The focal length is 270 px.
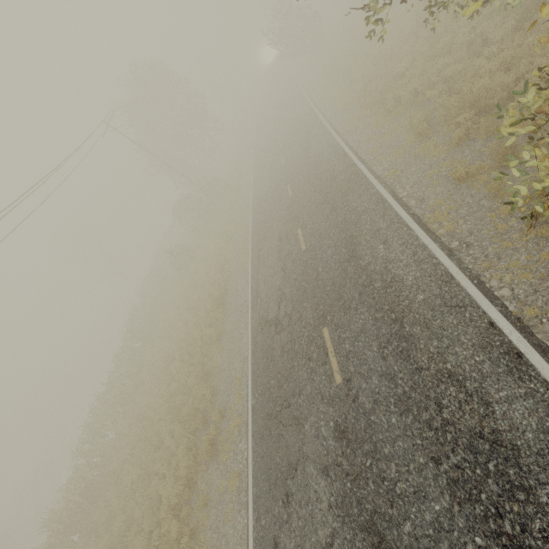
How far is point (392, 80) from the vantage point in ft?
45.0

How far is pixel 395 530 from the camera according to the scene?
464 centimetres

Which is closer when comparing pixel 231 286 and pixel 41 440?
pixel 231 286

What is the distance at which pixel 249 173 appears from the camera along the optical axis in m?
25.7

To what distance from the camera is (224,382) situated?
11.3 m

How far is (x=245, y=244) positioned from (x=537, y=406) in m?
15.0

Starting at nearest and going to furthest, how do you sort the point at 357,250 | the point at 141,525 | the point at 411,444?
the point at 411,444 < the point at 357,250 < the point at 141,525

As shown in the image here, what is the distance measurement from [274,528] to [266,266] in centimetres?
935

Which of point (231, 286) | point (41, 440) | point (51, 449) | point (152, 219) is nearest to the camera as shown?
point (231, 286)

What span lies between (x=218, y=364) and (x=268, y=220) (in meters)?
8.42

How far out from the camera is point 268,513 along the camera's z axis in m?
6.65

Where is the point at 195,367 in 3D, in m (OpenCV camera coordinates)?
(-3.97, 4.66, 13.73)

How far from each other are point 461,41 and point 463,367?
42.2ft

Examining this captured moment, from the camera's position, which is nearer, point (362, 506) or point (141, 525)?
point (362, 506)

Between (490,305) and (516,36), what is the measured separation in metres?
9.58

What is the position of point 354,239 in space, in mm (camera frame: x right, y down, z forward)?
(2730, -1183, 9344)

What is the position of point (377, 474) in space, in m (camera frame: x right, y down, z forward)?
(1.97, 3.85, 5.27)

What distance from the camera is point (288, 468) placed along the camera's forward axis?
22.3 feet

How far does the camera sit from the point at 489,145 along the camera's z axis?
7.54 meters

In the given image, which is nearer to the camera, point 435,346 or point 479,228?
point 435,346

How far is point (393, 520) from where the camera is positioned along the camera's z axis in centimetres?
474
